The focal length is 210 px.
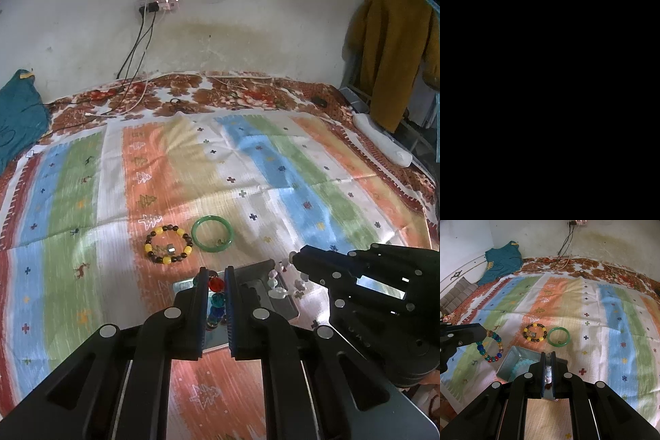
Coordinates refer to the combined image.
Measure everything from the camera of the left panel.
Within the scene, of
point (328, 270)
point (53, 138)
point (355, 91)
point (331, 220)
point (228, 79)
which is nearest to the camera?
point (328, 270)

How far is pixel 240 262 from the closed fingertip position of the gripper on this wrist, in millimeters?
217

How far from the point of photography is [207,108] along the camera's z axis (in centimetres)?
71.3

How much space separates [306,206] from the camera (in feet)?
1.44

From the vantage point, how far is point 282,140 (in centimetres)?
62.0

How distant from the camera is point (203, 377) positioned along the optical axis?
0.21 m

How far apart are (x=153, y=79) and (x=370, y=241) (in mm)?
1016

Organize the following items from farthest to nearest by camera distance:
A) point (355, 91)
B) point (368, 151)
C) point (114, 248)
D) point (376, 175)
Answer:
point (355, 91) → point (368, 151) → point (376, 175) → point (114, 248)

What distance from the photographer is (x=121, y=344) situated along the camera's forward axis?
6.0 cm

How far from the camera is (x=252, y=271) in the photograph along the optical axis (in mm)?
270

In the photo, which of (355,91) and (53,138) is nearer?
(53,138)

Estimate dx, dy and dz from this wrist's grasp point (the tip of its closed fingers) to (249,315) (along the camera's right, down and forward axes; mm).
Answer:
(15, 1, -54)

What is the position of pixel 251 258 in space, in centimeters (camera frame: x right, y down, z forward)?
(5.4, 6.7, 34.9)

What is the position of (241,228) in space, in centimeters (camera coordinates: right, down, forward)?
(3.9, 1.5, 38.3)

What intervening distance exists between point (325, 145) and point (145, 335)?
795 millimetres

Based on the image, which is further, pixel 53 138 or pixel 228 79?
pixel 228 79

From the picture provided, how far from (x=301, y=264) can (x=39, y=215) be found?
1.650 feet

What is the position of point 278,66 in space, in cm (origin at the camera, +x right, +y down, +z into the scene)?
(32.8, -84.6, 88.1)

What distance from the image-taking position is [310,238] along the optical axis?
389 mm

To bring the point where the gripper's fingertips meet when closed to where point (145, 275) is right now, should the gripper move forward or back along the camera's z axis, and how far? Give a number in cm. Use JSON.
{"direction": "forward", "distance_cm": 16.8}

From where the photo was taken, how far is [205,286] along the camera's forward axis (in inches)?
3.87

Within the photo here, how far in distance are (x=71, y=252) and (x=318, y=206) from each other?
51.7cm

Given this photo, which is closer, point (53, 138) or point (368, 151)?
point (53, 138)

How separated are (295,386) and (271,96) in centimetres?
103.2

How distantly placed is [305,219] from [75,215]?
47.9 centimetres

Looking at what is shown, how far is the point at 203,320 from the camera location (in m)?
0.08

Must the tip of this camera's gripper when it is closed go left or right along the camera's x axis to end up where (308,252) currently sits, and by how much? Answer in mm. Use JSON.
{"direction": "right", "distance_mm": 78}
